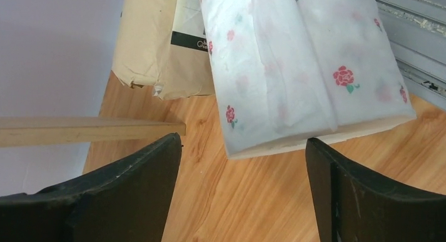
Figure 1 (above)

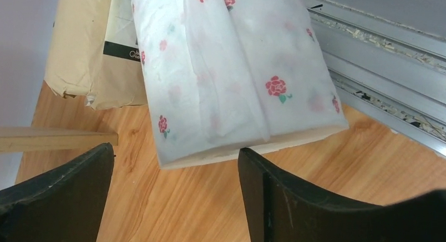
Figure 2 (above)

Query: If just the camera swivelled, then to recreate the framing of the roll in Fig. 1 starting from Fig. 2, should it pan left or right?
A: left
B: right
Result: A
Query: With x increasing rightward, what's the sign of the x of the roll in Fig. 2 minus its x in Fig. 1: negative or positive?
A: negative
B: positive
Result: A
